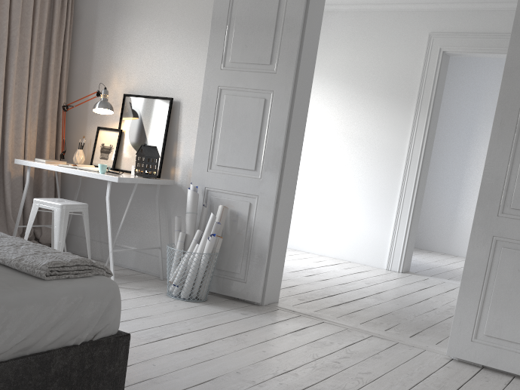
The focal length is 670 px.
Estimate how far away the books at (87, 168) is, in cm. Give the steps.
Edges: (59, 167), (109, 167)
Real span ~ 38.0 cm
Span in pixels = 109 - 59 = 50 px
Distance from the camera = focal length * real span / span in pixels = 670 * 38.0 / 50 = 509.2 cm
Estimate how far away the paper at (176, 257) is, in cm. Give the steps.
Edges: (181, 231), (170, 282)
Real span ~ 36.9 cm
Span in pixels = sqrt((181 - 170)**2 + (282 - 231)**2) = 52 px
Distance from the camera = focal length * real span / span in pixels = 670 * 36.9 / 52 = 475.4 cm
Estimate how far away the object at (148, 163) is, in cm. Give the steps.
Edges: (147, 144), (147, 178)
Real span ~ 24.8 cm
Span in pixels = 178 - 144 = 34 px
Distance from the camera = focal length * real span / span in pixels = 670 * 24.8 / 34 = 488.7 cm
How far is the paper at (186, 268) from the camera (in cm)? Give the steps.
Edges: (198, 240), (172, 296)
Real span ~ 43.2 cm
Span in pixels = sqrt((198 - 172)**2 + (296 - 240)**2) = 62 px
Distance from the camera = focal length * real span / span in pixels = 670 * 43.2 / 62 = 466.8 cm
